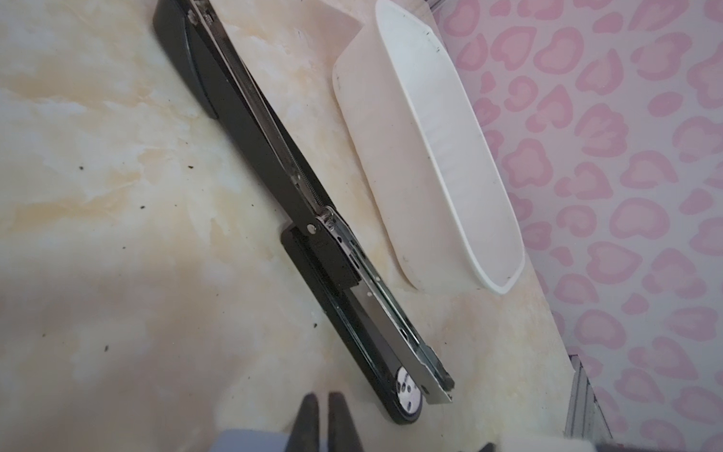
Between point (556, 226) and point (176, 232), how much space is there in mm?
687

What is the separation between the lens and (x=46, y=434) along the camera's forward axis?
92 millimetres

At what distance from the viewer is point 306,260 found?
194 mm

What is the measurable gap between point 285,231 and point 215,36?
10.6 centimetres

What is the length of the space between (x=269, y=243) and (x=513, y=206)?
62.5 cm

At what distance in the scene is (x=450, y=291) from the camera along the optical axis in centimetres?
26.9

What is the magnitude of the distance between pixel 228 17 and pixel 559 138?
0.618 metres

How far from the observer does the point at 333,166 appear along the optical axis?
25.8 cm

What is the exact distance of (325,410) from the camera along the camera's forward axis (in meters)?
0.180

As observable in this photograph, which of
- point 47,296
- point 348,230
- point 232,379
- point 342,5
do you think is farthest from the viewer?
point 342,5

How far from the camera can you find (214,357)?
0.141 meters

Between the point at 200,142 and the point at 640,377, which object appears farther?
the point at 640,377

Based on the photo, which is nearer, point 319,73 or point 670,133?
point 319,73

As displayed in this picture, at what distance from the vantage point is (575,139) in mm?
629

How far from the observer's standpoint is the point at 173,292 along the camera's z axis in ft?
0.444

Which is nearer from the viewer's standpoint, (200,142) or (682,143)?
(200,142)

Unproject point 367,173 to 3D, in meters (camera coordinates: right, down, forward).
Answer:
(0.002, -0.042, 0.282)

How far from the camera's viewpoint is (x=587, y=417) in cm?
57.6

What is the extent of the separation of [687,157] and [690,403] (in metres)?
0.372

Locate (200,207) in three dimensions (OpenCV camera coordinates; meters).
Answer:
(-0.084, -0.009, 0.158)

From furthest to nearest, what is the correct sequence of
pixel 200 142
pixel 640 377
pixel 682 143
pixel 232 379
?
pixel 640 377
pixel 682 143
pixel 200 142
pixel 232 379

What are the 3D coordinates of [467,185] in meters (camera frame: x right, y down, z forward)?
(0.117, -0.043, 0.385)

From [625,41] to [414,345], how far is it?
633mm
